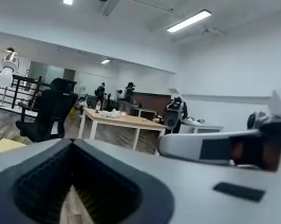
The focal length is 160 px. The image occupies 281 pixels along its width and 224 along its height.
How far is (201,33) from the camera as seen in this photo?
4.49 metres

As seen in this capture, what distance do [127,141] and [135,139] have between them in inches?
37.02

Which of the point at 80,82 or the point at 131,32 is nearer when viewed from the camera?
the point at 131,32

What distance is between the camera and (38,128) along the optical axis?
5.326 feet

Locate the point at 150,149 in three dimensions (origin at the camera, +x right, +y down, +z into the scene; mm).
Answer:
(251, 883, 4131)

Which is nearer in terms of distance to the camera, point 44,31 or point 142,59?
point 44,31

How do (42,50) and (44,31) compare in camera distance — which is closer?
(44,31)

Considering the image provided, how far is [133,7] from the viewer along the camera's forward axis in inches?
154.57

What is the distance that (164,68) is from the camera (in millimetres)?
5317

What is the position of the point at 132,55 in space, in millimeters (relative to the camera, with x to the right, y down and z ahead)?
(-170, -1664, 4730)

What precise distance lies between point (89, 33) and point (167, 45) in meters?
2.67

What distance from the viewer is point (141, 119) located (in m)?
3.02

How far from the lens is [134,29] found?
15.209ft

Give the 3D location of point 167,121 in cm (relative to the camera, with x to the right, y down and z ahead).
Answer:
(61.8, 23.5, 404.9)

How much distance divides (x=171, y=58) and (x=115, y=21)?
223.7 centimetres

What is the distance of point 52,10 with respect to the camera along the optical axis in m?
3.31

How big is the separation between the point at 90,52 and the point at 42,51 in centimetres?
212.7

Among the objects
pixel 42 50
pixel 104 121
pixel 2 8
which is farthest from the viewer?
pixel 42 50

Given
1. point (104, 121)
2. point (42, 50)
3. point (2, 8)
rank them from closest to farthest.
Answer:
point (104, 121) < point (2, 8) < point (42, 50)

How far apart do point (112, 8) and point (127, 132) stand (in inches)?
146.74

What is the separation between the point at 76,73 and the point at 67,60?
0.60 metres

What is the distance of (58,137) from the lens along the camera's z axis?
1838 millimetres

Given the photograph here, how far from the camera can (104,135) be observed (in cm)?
427.9
